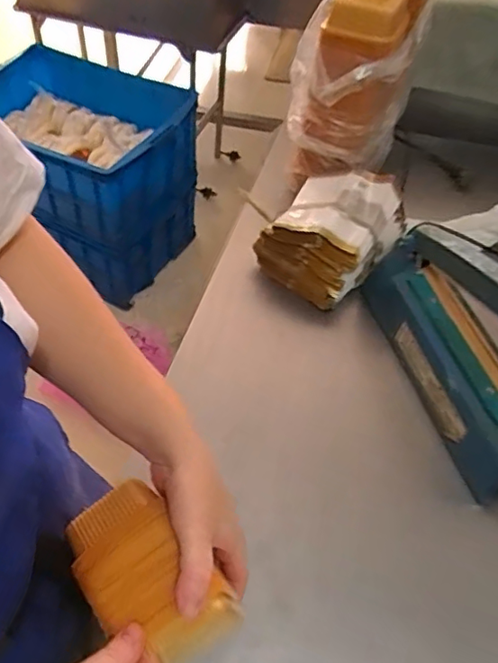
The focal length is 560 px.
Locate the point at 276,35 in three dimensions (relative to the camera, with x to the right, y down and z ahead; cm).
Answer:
(8.9, -129.8, 264.6)

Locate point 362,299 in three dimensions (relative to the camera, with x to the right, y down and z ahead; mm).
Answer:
(137, -37, 763)

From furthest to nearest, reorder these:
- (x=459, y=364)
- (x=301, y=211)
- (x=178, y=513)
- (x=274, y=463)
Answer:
1. (x=301, y=211)
2. (x=274, y=463)
3. (x=459, y=364)
4. (x=178, y=513)

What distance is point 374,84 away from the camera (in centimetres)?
79.2

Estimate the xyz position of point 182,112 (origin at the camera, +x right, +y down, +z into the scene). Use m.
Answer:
(-0.196, -0.584, 1.553)

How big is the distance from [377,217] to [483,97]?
39.8 cm

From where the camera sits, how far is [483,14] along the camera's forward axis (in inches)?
35.20

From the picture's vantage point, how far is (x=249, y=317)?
796mm

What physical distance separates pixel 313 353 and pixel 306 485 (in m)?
0.17

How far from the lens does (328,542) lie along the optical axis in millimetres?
628

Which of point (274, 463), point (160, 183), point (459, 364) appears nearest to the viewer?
point (459, 364)

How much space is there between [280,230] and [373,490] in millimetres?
332

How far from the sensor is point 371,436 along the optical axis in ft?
2.23

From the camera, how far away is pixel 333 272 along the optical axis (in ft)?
2.34

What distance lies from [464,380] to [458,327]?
5.9cm

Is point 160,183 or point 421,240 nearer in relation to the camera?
point 421,240

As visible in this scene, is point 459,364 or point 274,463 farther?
point 274,463

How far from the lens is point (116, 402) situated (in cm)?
40.0

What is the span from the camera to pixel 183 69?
1.78 m

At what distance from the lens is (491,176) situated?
1.01 m

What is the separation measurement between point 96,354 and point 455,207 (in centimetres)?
80.9

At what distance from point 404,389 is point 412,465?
8.8cm
